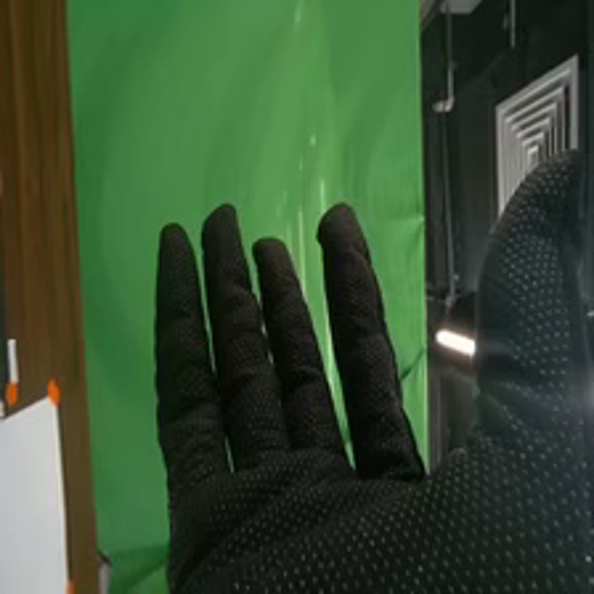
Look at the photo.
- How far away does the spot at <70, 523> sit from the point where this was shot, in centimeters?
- Maybe 36.9 cm.
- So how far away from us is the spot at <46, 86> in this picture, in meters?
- Looks like 0.372 m.
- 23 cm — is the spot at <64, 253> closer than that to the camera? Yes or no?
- no
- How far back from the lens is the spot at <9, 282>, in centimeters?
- 29.7 cm from the camera.
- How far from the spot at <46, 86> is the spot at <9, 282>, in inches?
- I'd say 6.3 in.
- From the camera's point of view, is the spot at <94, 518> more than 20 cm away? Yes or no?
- yes
